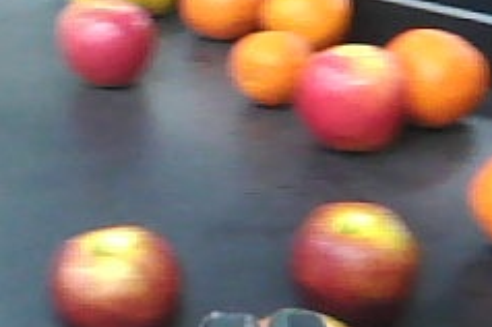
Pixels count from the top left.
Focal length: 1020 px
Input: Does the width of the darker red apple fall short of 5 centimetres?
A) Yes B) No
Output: B
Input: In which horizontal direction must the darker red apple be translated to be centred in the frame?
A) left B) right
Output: B
